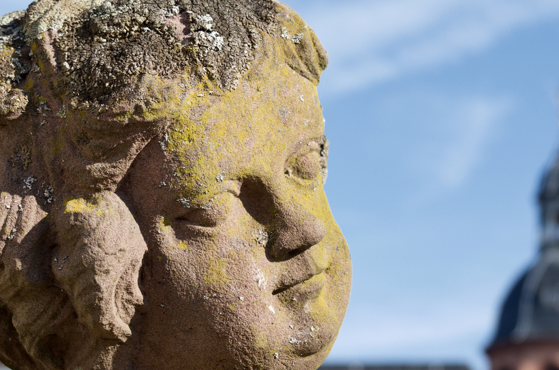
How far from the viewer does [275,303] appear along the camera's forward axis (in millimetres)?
2952

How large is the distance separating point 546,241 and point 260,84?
5599cm

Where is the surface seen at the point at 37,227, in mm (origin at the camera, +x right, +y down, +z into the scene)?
(-641, 114, 2897)

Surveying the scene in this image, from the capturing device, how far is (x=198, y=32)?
9.63ft

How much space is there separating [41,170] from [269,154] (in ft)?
2.04

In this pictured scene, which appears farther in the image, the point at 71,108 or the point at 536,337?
the point at 536,337

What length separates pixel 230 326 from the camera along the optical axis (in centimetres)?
287

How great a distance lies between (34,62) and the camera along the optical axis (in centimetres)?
302

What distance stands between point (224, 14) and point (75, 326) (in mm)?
947

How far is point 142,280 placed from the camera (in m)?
2.90

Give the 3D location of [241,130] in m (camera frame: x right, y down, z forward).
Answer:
(-0.10, -0.14, 2.91)

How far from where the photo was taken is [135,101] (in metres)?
2.81

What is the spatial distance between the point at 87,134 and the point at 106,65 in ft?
0.62

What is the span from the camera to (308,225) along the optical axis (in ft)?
9.80

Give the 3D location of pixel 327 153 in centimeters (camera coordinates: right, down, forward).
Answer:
(15, -10, 345)

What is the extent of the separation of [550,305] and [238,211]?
51.7m

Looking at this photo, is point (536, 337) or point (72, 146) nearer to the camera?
point (72, 146)

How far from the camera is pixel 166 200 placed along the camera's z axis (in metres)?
2.86

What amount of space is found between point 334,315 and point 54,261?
80 centimetres

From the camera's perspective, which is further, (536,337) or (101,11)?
(536,337)

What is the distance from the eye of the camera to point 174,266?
2854 mm
